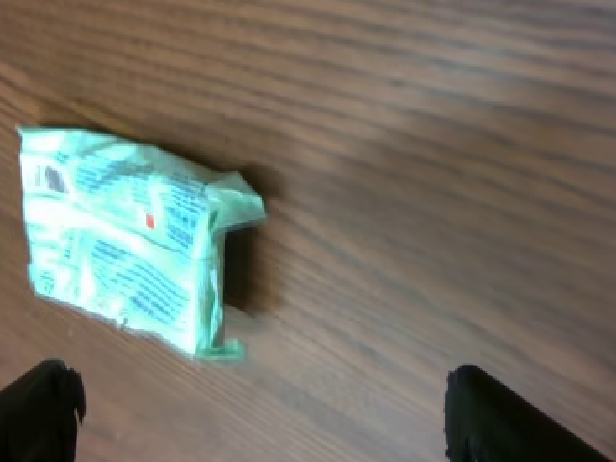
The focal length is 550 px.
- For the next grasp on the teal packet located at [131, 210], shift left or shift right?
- My answer: left.
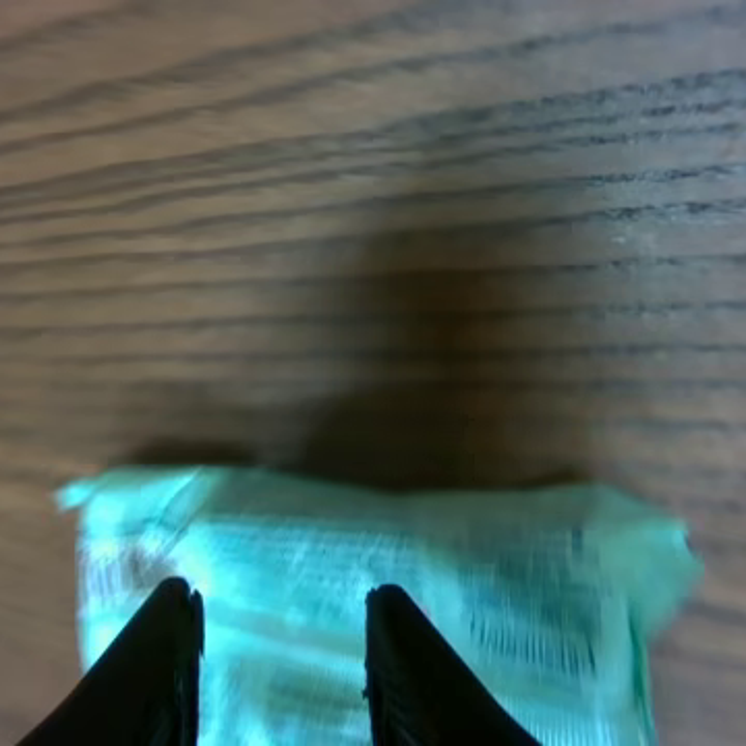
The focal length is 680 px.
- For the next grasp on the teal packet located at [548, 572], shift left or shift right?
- My answer: right.
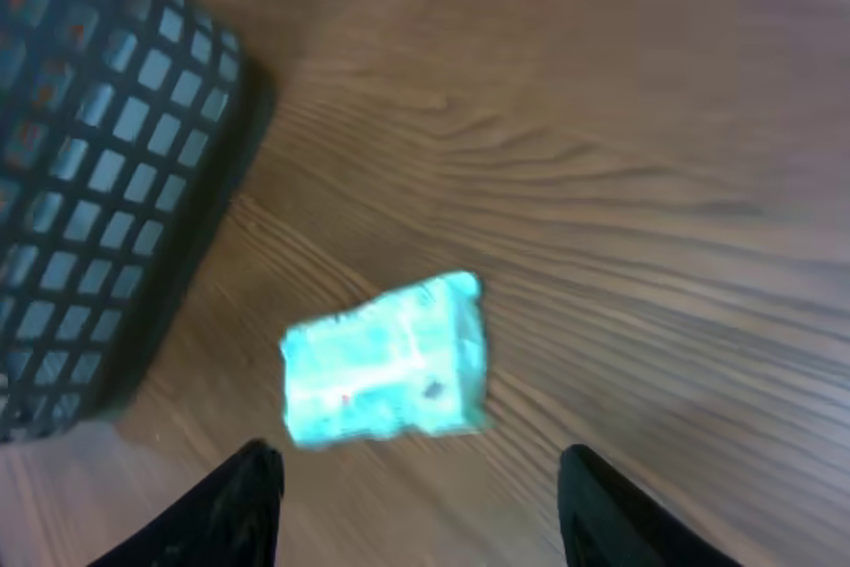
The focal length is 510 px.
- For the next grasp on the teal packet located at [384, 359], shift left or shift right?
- My answer: left.
